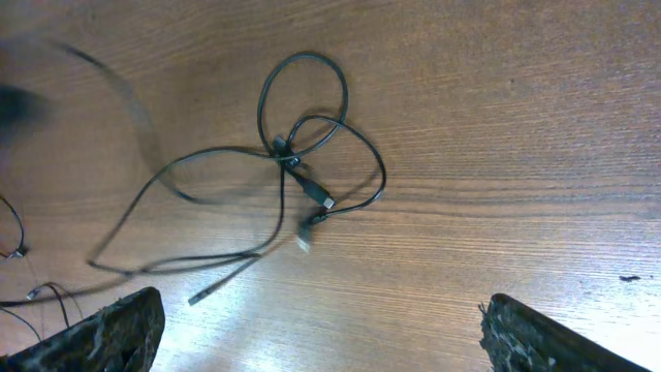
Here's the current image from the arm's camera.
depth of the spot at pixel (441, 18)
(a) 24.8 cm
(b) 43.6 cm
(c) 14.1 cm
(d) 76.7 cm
(a) 24.8 cm
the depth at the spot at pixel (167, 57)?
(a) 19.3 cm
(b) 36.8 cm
(b) 36.8 cm
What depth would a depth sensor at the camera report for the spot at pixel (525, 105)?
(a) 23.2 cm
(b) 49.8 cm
(a) 23.2 cm
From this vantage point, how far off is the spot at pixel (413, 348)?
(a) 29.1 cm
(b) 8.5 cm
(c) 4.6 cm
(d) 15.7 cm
(a) 29.1 cm
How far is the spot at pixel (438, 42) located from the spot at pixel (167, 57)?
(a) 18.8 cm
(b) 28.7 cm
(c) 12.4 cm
(b) 28.7 cm
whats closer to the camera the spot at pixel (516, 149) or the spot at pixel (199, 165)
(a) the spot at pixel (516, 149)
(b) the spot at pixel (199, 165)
(a) the spot at pixel (516, 149)
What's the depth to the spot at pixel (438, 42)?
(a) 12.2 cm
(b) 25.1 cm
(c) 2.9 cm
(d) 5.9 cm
(b) 25.1 cm
